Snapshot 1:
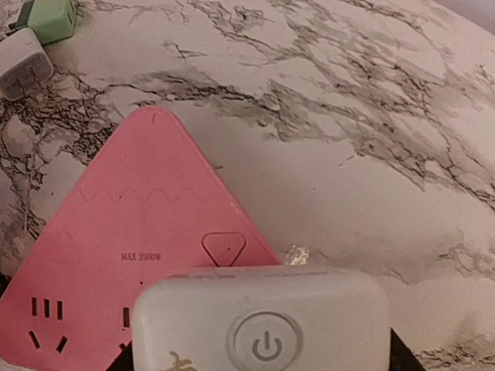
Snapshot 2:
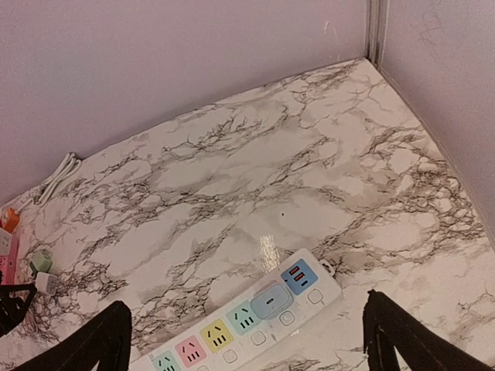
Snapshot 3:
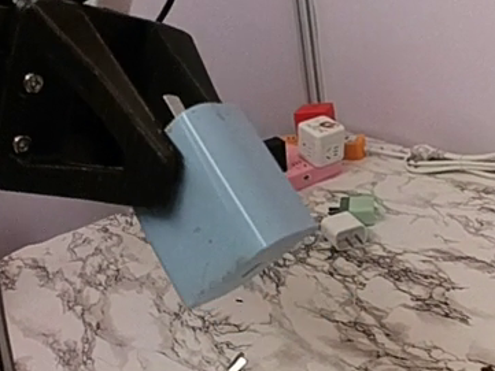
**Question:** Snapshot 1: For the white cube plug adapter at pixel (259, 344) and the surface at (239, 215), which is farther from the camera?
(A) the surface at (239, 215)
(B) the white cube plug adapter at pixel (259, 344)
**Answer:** (A) the surface at (239, 215)

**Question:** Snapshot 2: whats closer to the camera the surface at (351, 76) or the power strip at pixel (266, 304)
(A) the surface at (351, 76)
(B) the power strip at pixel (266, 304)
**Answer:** (B) the power strip at pixel (266, 304)

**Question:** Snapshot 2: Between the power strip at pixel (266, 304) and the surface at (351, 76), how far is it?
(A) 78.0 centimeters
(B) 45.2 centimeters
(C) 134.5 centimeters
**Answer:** (B) 45.2 centimeters

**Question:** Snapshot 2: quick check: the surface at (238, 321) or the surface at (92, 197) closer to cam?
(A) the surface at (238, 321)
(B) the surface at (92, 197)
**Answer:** (A) the surface at (238, 321)

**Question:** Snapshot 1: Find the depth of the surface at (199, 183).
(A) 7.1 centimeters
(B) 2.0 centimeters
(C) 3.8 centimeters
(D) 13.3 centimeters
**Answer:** (D) 13.3 centimeters

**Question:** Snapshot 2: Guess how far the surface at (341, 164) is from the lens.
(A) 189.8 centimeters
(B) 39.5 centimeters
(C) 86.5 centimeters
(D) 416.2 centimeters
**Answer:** (B) 39.5 centimeters

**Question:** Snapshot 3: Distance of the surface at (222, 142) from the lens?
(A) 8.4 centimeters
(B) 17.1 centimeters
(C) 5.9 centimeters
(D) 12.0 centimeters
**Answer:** (D) 12.0 centimeters

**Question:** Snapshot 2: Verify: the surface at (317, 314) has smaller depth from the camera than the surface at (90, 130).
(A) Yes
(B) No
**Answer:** (A) Yes

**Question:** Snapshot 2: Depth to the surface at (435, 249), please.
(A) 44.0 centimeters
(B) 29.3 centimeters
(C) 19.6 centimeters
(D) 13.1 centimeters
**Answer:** (B) 29.3 centimeters

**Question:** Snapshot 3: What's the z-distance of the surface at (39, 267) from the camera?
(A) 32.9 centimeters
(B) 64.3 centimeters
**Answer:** (B) 64.3 centimeters

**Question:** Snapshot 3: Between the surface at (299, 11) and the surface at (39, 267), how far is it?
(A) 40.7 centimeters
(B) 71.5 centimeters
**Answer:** (B) 71.5 centimeters

